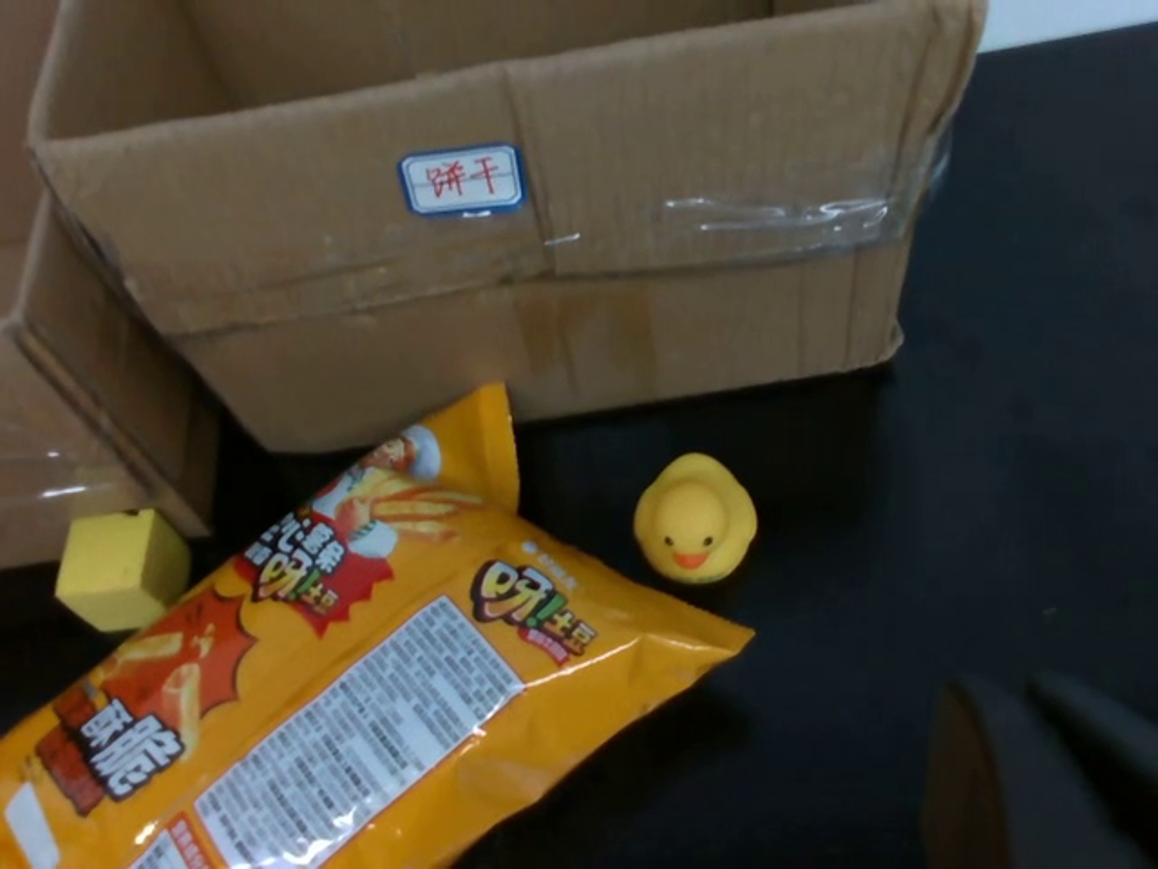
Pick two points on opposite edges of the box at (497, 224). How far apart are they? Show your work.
Physical size: about 27.7 cm
Opposite edges: (76, 224), (911, 224)
Size in pixels = 911 - 76 = 835 px
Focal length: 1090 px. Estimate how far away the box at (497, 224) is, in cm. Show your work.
Depth = focal length * physical size / size in pixels = 1090 * 27.7 / 835 = 36.2 cm
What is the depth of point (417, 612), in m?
0.365
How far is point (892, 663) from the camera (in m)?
0.405
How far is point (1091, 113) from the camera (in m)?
0.544
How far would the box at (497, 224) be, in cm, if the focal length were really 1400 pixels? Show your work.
Depth = focal length * physical size / size in pixels = 1400 * 27.7 / 835 = 46.4 cm
